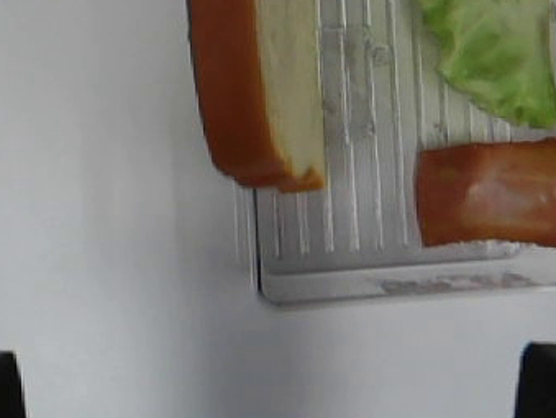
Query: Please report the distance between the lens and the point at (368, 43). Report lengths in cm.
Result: 35 cm
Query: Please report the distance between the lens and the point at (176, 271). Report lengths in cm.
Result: 34 cm
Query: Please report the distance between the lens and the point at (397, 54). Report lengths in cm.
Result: 36 cm
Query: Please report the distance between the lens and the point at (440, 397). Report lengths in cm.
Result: 36 cm
